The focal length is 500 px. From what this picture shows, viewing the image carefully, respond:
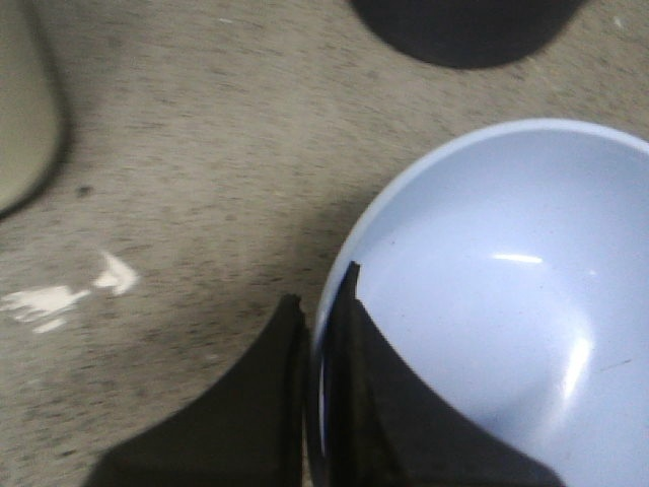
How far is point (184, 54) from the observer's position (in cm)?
29.1

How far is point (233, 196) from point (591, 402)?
18.3 centimetres

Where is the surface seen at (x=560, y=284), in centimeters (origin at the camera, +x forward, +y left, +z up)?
(17.2, -8.1, -2.2)

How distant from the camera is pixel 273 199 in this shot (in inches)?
10.40

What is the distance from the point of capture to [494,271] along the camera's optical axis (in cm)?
17.0

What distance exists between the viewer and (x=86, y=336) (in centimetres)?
23.2

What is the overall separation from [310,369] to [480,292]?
0.258 feet

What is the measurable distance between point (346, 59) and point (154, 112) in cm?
11.5

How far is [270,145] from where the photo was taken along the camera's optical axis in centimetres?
27.5

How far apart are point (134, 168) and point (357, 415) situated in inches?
8.63

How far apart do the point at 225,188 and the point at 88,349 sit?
0.329 feet

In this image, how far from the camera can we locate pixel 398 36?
0.291 m

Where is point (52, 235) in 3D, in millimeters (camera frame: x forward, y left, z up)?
(248, 135, -7)

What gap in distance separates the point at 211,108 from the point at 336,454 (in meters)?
0.223

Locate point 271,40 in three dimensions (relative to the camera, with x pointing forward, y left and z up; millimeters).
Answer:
(299, 32, 108)

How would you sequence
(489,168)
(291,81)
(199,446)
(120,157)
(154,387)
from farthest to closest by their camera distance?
1. (291,81)
2. (120,157)
3. (154,387)
4. (489,168)
5. (199,446)

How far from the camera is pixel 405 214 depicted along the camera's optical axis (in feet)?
0.505

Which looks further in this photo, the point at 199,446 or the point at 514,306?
the point at 514,306

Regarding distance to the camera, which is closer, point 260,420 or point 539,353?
point 260,420

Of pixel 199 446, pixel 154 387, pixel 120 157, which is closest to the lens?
pixel 199 446

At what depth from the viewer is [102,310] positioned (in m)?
0.237

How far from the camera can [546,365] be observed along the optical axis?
0.169 m

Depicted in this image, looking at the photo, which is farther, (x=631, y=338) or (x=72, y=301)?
(x=72, y=301)
